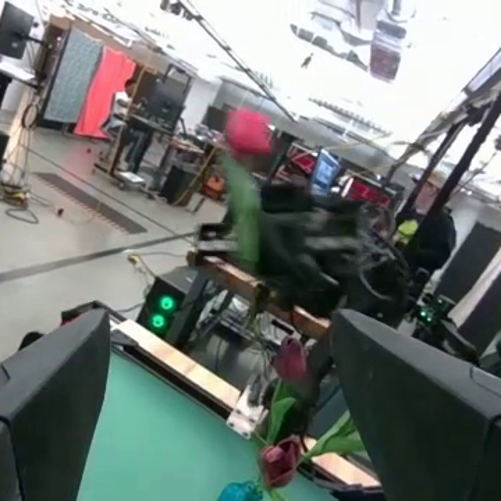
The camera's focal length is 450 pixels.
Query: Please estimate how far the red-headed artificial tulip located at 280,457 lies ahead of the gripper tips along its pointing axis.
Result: Approx. 20.8cm.
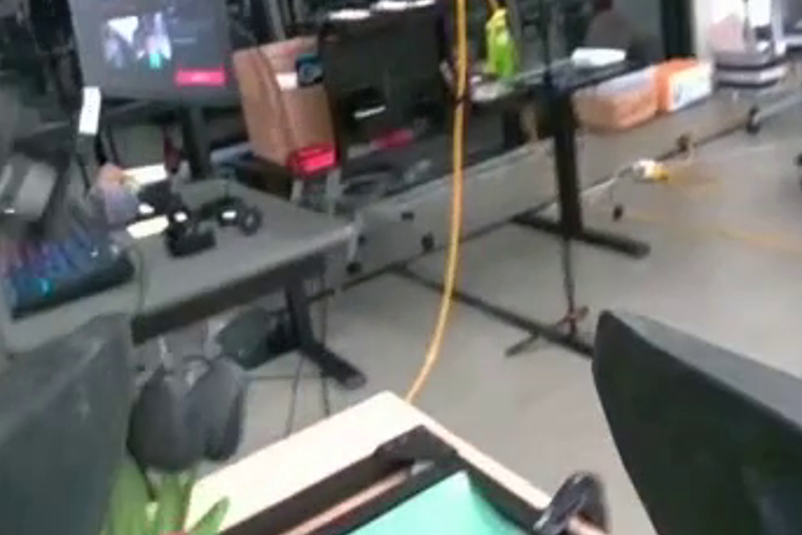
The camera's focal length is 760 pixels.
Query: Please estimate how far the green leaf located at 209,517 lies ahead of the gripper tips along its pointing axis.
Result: Approx. 19.0cm.
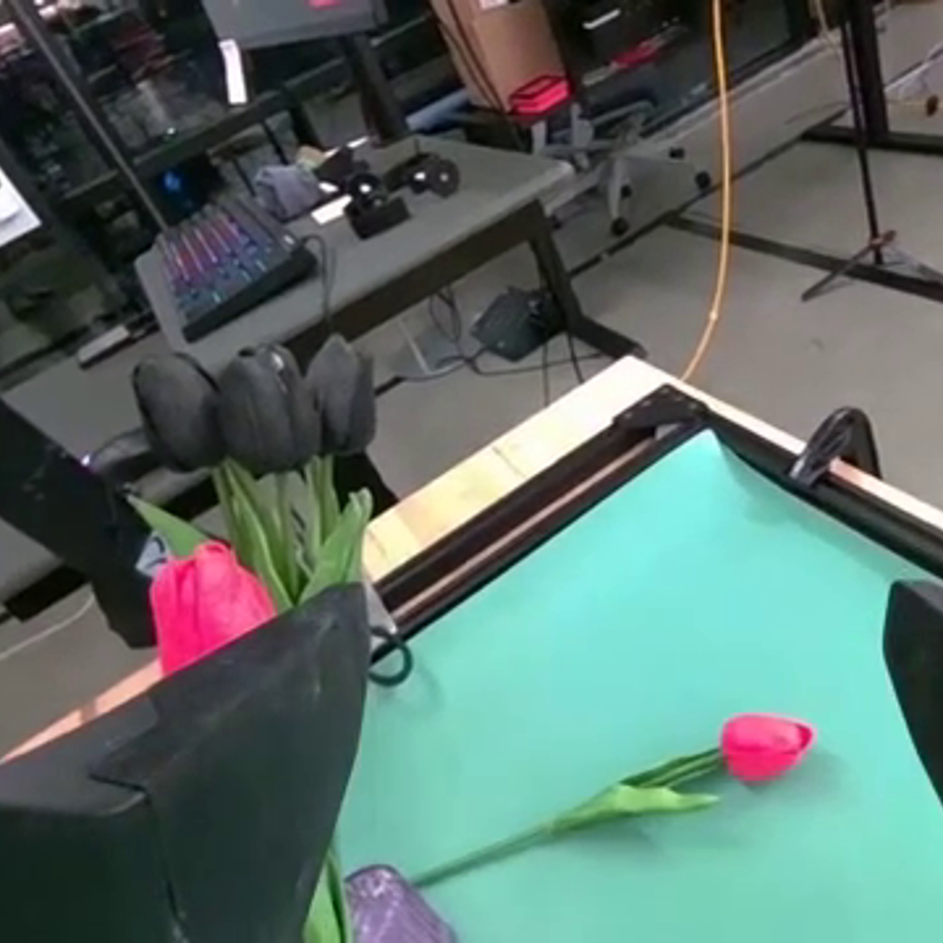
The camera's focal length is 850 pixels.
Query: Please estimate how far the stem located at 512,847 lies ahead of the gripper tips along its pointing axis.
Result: Approx. 27.2cm.
